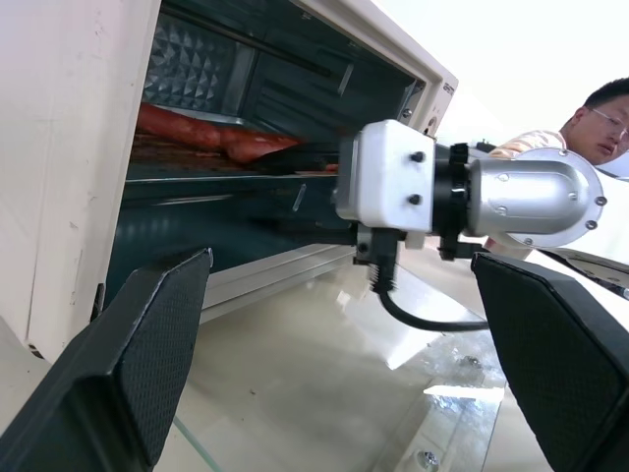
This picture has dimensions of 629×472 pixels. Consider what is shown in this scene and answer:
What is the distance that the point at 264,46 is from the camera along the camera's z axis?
0.384 meters

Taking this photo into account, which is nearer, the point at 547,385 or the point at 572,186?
the point at 547,385

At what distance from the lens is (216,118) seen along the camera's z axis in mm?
454

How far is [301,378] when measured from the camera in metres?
0.221

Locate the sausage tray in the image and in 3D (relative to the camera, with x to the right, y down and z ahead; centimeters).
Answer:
(235, 162), at (-5.7, -5.6, 28.9)

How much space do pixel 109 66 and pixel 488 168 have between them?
17.6 centimetres

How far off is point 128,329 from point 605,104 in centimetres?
128.7

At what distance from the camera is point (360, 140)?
18.4 cm

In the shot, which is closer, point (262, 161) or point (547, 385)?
point (547, 385)

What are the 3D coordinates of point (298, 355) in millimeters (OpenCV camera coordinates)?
(-9, 71, 235)

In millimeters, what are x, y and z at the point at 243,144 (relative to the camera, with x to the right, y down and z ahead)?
(-52, -71, 293)

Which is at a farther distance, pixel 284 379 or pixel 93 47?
pixel 284 379

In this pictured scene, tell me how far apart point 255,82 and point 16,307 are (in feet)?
1.172

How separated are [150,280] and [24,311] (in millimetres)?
121

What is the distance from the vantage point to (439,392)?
0.249 meters

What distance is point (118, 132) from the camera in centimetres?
11.9

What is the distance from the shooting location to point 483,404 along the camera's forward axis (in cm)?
25.1

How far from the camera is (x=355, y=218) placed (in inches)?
7.66
